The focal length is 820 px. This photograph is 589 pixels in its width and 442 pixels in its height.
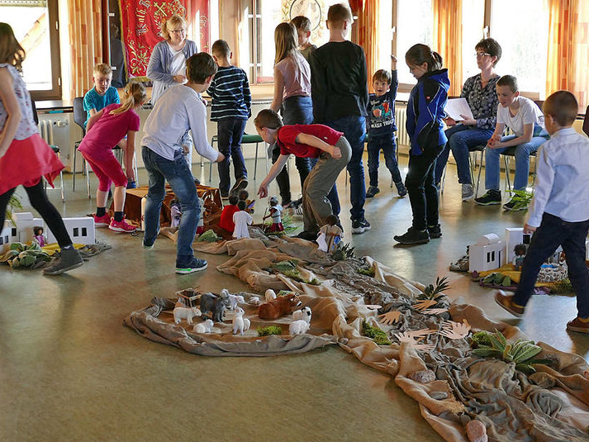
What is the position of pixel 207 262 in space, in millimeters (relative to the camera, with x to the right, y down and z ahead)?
(-594, 283, 5585)

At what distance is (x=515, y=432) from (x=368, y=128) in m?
5.15

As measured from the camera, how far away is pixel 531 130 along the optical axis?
292 inches

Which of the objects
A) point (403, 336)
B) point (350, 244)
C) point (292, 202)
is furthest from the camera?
point (292, 202)

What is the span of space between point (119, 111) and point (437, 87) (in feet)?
8.20

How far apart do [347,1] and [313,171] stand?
6335 millimetres

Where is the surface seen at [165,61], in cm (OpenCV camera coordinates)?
(-118, -146, 747)

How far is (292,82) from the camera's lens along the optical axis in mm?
6310

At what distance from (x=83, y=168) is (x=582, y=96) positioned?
5595mm

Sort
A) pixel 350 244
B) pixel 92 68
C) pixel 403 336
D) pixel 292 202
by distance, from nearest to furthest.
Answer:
pixel 403 336, pixel 350 244, pixel 292 202, pixel 92 68

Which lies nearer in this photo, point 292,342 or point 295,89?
point 292,342

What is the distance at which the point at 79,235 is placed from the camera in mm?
5866

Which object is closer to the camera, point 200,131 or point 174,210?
point 200,131

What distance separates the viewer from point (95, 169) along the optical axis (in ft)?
21.8

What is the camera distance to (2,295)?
4.83m

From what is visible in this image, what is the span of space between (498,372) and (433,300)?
1006mm

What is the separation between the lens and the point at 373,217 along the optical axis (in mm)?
6958

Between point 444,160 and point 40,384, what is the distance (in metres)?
4.88

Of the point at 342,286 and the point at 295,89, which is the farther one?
the point at 295,89

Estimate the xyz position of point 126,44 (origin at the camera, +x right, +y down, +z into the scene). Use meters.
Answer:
(-1.98, -2.09, 9.66)

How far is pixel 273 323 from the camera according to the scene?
425 centimetres

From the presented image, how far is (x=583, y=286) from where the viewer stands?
416 cm

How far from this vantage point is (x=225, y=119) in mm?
7226
